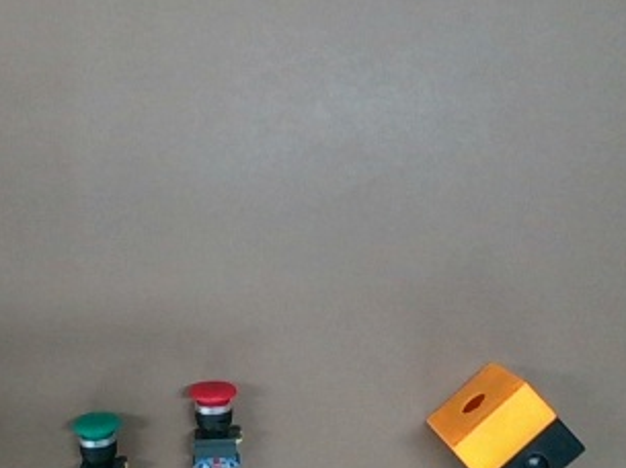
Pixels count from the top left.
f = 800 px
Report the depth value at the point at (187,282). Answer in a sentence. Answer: The point at (187,282) sits about 631 mm away.
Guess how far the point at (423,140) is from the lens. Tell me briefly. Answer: Depth: 646 mm.
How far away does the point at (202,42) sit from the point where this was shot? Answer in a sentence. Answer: It's 619 mm away.
